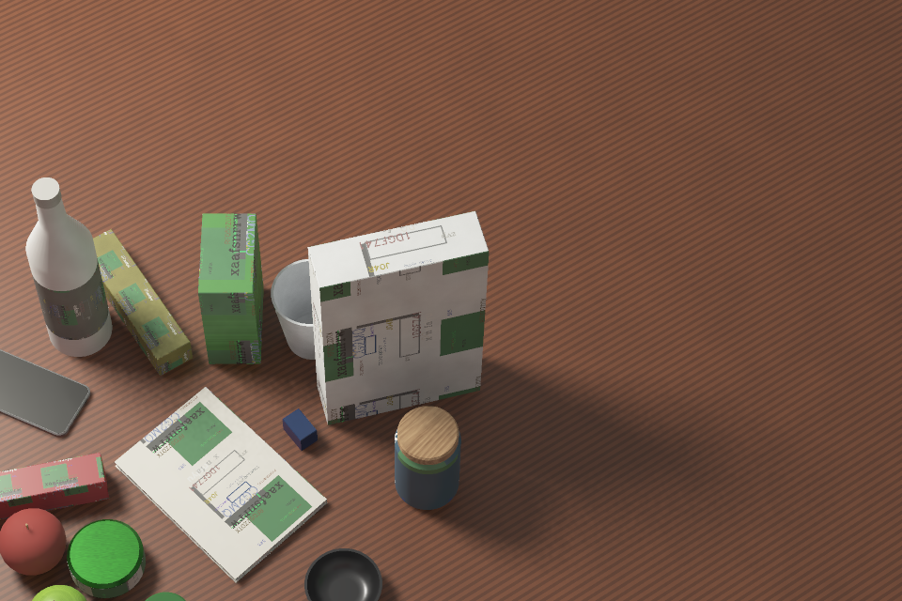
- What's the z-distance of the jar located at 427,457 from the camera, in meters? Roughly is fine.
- 2.4 metres
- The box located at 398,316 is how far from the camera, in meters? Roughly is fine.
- 2.4 metres
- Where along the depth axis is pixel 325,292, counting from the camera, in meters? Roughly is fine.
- 2.3 metres
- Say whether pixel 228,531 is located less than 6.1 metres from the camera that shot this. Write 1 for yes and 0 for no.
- 1
